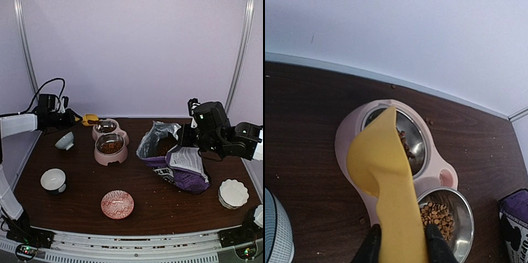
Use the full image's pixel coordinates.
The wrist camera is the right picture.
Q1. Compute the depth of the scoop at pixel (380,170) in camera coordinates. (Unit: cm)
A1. approximately 11.4 cm

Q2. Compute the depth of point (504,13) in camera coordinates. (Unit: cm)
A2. approximately 26.4 cm

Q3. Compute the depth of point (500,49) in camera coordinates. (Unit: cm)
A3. approximately 35.9 cm

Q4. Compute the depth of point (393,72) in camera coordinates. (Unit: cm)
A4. approximately 38.8 cm

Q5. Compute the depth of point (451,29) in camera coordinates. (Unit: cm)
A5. approximately 30.0 cm

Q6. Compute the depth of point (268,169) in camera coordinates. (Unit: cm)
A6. approximately 19.6 cm

